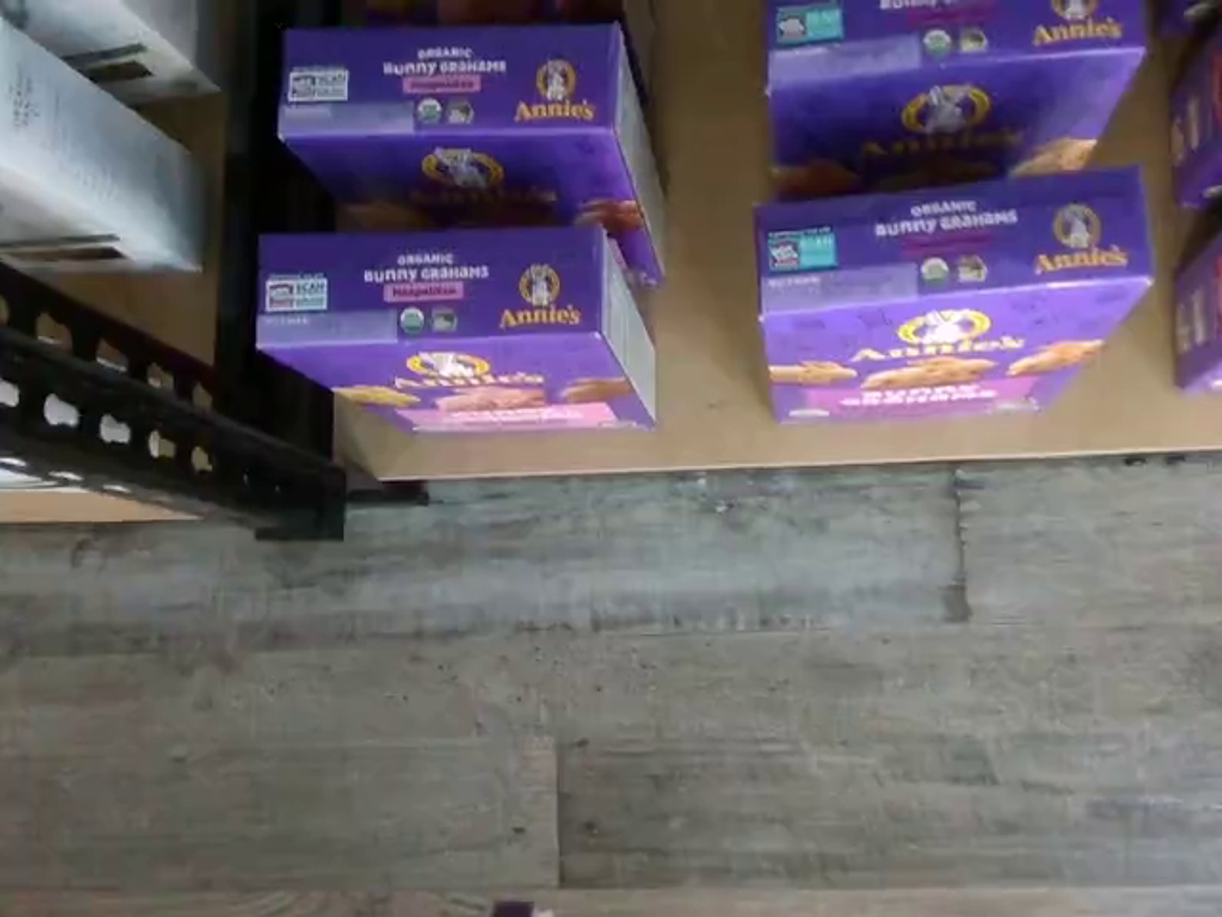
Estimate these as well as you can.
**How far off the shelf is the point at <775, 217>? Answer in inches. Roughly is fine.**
Roughly 8 inches.

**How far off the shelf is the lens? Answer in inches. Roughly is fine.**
Roughly 24 inches.

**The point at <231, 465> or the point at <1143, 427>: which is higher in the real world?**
The point at <231, 465>.

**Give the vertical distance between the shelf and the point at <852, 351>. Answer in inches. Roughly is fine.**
Roughly 6 inches.

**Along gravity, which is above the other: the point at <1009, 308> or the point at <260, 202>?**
The point at <1009, 308>.

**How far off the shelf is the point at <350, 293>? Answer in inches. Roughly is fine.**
Roughly 8 inches.

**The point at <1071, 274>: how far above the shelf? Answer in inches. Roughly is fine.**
Roughly 8 inches.

